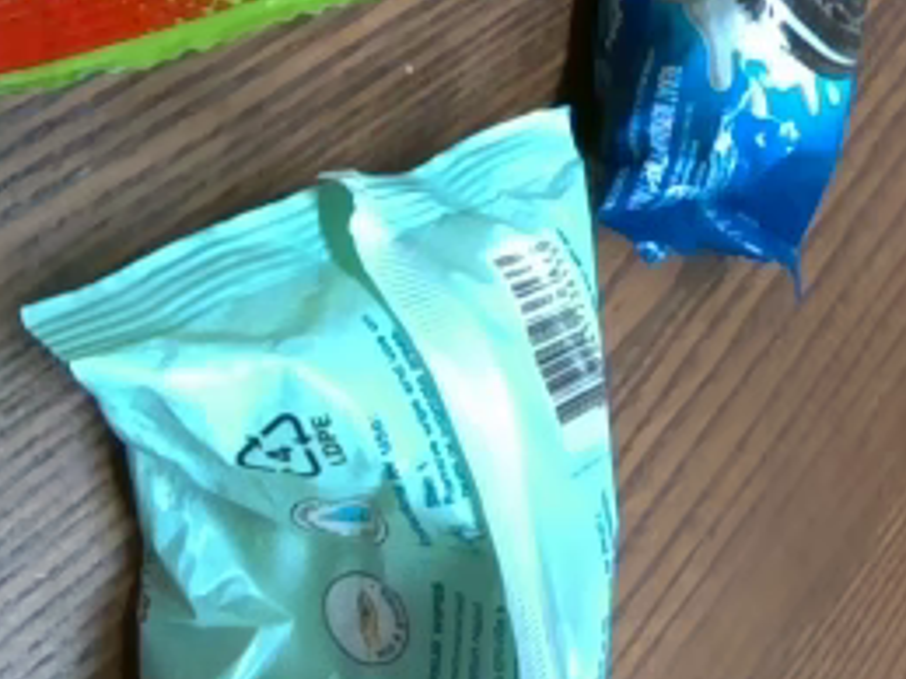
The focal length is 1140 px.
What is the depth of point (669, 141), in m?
0.183
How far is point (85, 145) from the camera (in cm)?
14.9
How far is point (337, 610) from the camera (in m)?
0.150
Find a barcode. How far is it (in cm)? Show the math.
Pixel: (536, 271)
Endpoints: (527, 244), (594, 406)
Size in the image = √((594 - 527)² + (406 - 244)²) = 175 px
Physical size ≈ 2.4 cm
Depth = focal length × physical size / size in the image = 1140 × 2.4 / 175 = 15.6 cm
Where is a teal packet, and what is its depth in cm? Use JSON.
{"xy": [337, 362], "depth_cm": 12.8}
